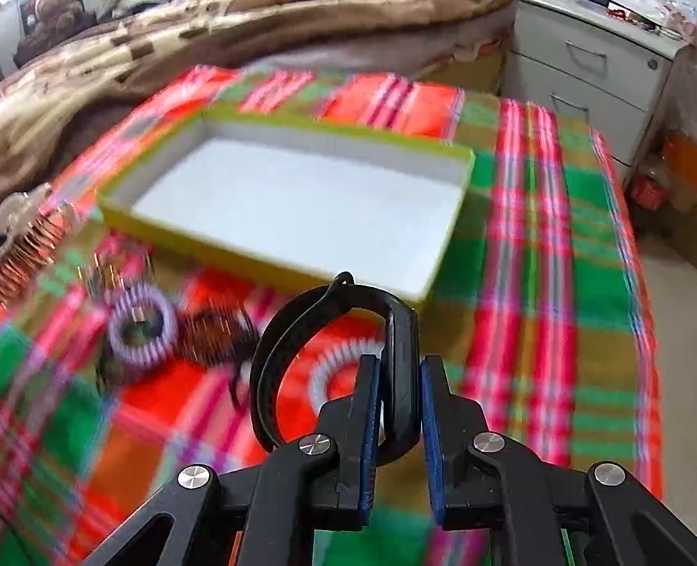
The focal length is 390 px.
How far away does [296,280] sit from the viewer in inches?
9.01

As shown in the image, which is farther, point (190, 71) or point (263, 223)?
point (190, 71)

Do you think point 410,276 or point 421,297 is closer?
point 421,297

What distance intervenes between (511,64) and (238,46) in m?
0.640

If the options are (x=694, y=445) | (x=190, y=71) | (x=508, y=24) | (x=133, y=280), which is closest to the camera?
(x=133, y=280)

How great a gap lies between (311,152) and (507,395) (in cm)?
25.7

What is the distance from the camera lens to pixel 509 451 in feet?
0.229

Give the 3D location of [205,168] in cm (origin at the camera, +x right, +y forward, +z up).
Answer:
(-13.3, 33.4, 10.3)

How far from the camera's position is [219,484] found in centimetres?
6.9

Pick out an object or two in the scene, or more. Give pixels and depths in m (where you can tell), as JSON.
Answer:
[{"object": "white coil ring", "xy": [335, 370]}, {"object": "dark clip", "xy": [221, 335], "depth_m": 0.223}, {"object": "lilac coil ring", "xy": [141, 329]}]

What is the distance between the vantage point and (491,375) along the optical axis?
0.201m

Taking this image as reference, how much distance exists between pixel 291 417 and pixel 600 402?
6.72 inches

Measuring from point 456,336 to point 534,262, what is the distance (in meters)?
0.083

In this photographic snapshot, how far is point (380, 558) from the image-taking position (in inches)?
5.77

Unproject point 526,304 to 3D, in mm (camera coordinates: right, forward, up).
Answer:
(110, 226, -14)

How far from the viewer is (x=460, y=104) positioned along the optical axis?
0.380m

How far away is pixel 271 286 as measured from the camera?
0.814 ft

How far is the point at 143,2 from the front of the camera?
1.644m
